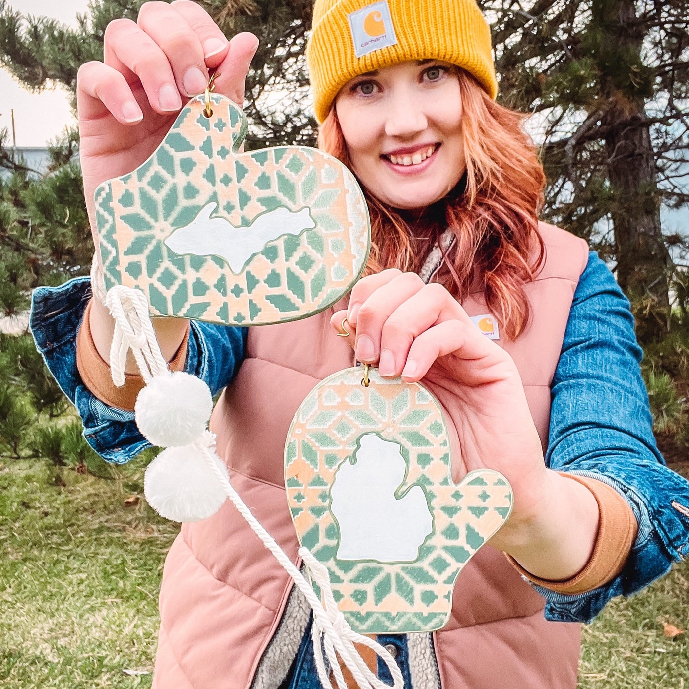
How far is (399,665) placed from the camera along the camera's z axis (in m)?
0.84

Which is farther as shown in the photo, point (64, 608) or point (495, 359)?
point (64, 608)

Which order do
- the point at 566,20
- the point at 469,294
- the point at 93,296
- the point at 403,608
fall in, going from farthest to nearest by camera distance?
the point at 566,20 → the point at 469,294 → the point at 93,296 → the point at 403,608

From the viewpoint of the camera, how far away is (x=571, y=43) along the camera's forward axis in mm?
2159

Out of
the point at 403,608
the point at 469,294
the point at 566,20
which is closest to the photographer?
the point at 403,608

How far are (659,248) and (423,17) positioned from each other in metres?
1.65

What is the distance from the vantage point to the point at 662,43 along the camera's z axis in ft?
7.64

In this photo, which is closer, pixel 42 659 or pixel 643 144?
pixel 42 659

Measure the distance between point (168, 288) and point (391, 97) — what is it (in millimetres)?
504

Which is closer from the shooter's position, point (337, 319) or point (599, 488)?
point (337, 319)

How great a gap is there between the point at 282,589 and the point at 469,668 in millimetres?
247

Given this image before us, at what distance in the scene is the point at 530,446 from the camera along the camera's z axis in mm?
568

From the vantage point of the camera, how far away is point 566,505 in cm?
62

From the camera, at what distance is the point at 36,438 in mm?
2492

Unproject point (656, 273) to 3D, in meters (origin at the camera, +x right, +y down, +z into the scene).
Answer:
(0.96, -0.22, 2.11)

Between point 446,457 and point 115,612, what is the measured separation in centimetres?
189

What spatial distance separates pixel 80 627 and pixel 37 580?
0.34 meters

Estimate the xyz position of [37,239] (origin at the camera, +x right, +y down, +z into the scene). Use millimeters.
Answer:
(-1029, -351, 2287)

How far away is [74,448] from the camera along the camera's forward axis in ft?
7.84

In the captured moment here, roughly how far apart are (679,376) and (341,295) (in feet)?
6.05

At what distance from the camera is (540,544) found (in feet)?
2.01

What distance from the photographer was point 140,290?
51 cm

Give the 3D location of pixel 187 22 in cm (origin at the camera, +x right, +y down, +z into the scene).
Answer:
(-13, -27, 57)
